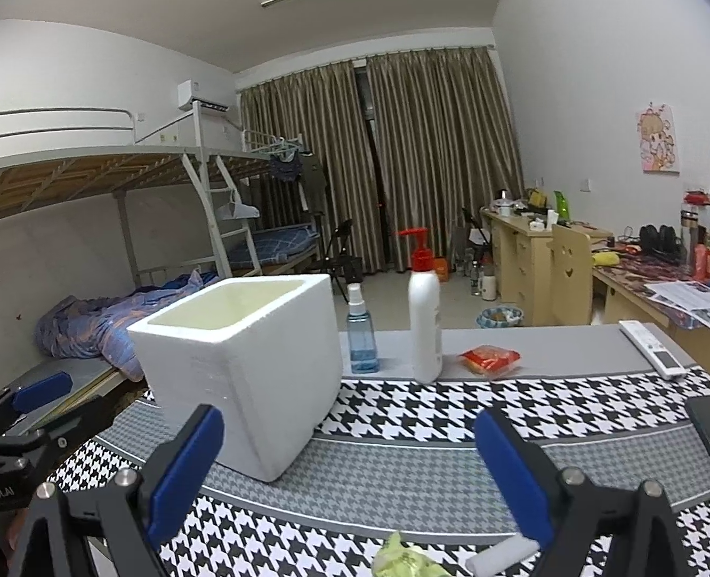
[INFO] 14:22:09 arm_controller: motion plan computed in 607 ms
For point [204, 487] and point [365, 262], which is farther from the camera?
point [365, 262]

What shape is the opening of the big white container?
Its opening is rectangular with rounded corners.

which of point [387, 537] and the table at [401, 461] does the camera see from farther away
the table at [401, 461]

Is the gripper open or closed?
The gripper is open.

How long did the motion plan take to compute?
The motion plan took 607 ms to compute.

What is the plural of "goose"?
The plural of "goose" is "geese".

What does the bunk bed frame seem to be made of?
Painted metal

